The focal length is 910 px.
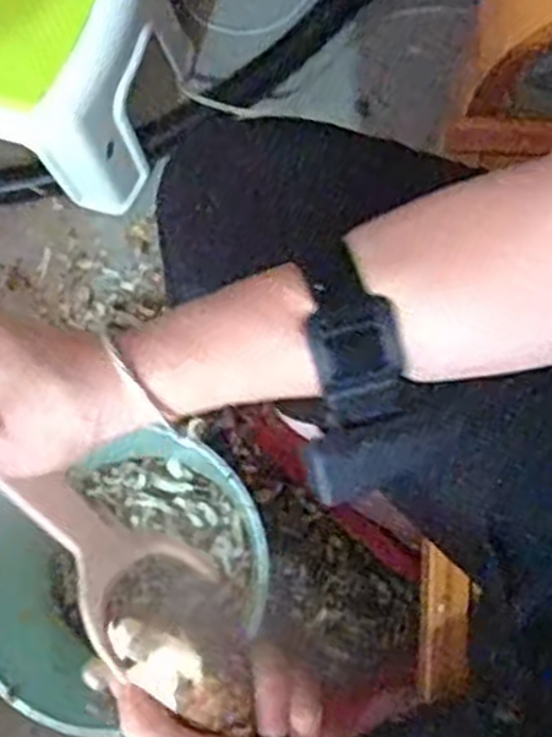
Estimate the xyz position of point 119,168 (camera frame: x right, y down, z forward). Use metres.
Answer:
(-0.156, -0.199, 0.904)

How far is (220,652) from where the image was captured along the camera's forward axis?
37.2 centimetres

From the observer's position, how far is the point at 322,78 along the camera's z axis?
3.278 feet

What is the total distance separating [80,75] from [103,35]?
0.137 ft

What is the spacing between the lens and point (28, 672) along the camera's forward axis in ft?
2.228

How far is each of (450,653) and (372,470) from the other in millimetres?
228

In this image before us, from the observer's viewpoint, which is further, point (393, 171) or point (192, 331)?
point (393, 171)

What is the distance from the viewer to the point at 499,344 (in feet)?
1.218

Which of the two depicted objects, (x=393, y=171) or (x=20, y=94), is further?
(x=20, y=94)

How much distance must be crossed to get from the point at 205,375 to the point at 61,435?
0.204 ft

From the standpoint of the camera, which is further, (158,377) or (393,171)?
(393,171)

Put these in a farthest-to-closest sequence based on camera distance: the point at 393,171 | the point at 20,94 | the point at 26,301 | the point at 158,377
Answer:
1. the point at 26,301
2. the point at 20,94
3. the point at 393,171
4. the point at 158,377

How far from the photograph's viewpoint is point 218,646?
0.373m

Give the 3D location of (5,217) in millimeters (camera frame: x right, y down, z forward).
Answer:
(-292, -163, 977)

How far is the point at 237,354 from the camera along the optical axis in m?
0.366

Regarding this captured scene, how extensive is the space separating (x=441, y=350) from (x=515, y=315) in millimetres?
32

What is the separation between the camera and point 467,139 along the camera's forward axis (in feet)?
2.011

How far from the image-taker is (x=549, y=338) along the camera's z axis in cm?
37.0

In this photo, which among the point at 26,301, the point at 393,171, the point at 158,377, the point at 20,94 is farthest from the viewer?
the point at 26,301

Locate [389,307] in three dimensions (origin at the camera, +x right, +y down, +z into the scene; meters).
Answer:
(0.045, -0.025, 0.364)

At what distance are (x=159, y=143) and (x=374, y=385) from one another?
2.182 ft

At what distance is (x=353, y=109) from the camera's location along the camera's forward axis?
101.4cm

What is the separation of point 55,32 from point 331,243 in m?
0.418
